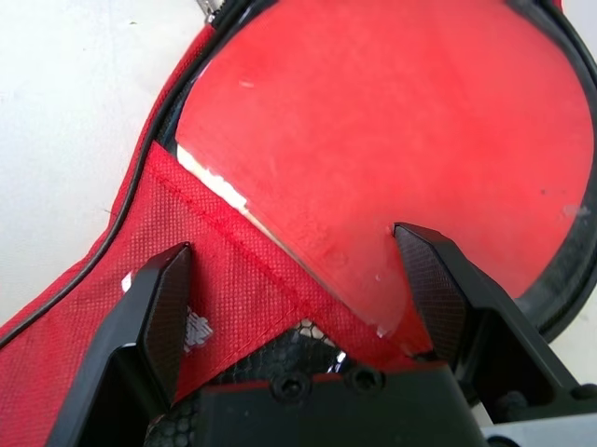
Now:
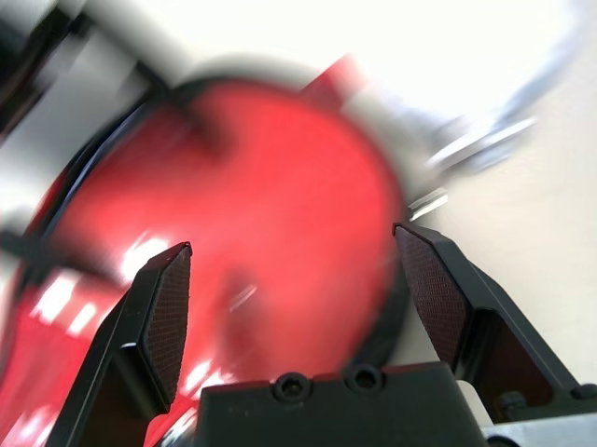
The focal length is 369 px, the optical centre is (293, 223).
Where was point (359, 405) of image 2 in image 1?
on the gripper
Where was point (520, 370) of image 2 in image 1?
on the gripper
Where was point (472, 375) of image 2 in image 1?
on the gripper
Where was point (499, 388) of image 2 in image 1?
on the gripper
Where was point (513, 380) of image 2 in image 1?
on the gripper
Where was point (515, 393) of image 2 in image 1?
on the gripper
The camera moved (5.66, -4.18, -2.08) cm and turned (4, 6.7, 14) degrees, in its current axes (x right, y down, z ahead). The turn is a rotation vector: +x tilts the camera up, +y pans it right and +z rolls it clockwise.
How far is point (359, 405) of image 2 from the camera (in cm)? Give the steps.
In image 1: it moves with the camera, so can't triangulate
Estimated depth ≈ 5.9 cm
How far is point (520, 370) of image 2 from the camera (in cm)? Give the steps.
In image 1: it moves with the camera, so can't triangulate
Estimated depth ≈ 7.2 cm
